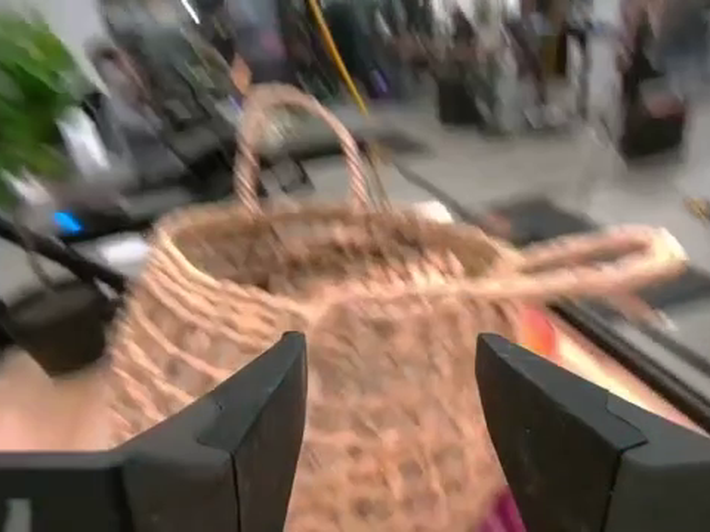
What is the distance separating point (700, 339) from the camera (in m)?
1.75

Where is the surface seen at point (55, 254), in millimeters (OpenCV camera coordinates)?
(-404, -15, 640)

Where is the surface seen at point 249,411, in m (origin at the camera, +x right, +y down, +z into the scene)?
(-0.015, 0.021, 0.068)

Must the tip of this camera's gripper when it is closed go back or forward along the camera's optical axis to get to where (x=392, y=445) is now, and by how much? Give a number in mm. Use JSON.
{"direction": "forward", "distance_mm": 140}

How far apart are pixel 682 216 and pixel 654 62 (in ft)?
6.63

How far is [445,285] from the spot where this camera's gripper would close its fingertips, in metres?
0.14

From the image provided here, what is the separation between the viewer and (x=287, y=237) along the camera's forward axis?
17.01 inches

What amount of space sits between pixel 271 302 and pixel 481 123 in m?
5.16

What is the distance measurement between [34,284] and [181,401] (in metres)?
0.50

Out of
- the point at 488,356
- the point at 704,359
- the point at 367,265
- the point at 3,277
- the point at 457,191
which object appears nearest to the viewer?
the point at 488,356

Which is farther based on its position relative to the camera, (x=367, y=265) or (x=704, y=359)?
(x=704, y=359)

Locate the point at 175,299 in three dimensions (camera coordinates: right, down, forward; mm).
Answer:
(-105, 19, 279)

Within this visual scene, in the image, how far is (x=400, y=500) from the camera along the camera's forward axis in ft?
0.84

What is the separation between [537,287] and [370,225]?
0.22m

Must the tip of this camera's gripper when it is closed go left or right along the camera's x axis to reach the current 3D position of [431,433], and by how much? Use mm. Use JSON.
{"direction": "right", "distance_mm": 31}

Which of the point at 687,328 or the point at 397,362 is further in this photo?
the point at 687,328

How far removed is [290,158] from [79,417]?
0.38 m

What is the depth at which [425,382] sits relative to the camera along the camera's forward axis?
253 mm

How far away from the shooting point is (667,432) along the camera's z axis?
2.44 inches

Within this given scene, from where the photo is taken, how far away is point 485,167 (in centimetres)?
385.2

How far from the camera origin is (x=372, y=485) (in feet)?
0.81

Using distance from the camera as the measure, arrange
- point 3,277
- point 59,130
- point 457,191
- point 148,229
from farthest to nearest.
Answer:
point 457,191 > point 148,229 > point 3,277 > point 59,130

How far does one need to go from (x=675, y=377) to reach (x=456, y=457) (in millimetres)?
320

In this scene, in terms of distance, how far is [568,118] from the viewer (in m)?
4.69

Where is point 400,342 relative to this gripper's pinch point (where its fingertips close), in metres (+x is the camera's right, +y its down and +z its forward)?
(0.013, 0.020, 0.138)

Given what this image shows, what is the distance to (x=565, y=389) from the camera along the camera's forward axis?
0.08 meters

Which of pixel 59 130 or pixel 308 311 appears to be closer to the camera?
pixel 308 311
